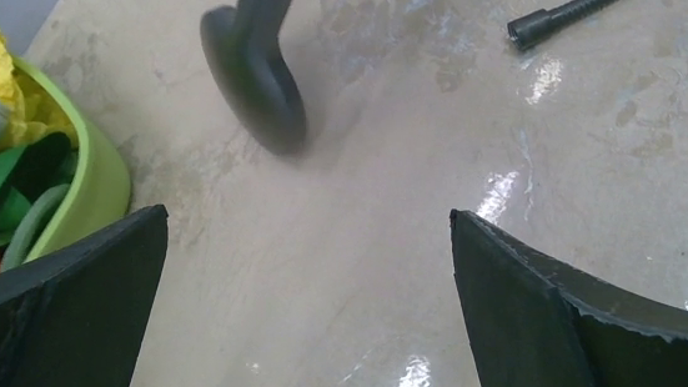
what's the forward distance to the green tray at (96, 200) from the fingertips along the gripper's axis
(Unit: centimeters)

Around 14.3 cm forward.

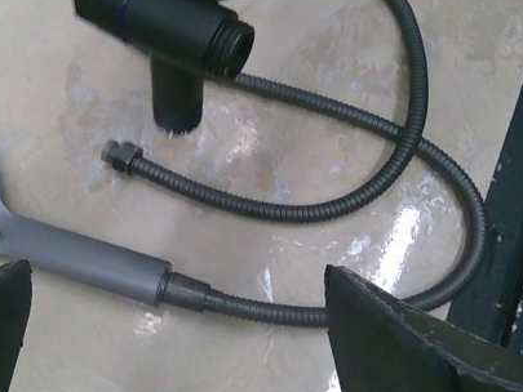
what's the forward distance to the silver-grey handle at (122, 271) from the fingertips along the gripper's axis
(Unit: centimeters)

Around 9.7 cm forward.

